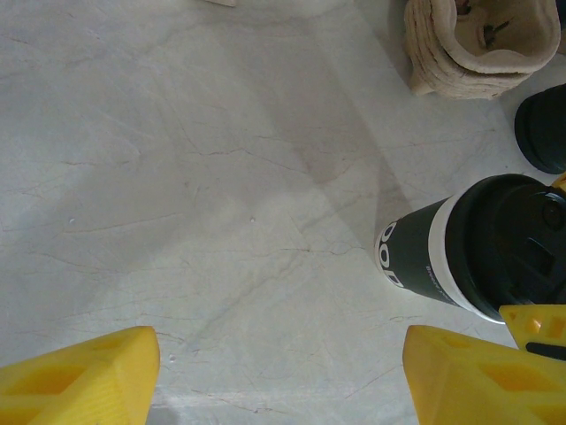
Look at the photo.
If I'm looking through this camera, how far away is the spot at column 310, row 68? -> 32.0 centimetres.
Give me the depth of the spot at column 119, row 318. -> 25.8 centimetres.
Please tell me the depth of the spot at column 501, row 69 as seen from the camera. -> 26.2 centimetres.
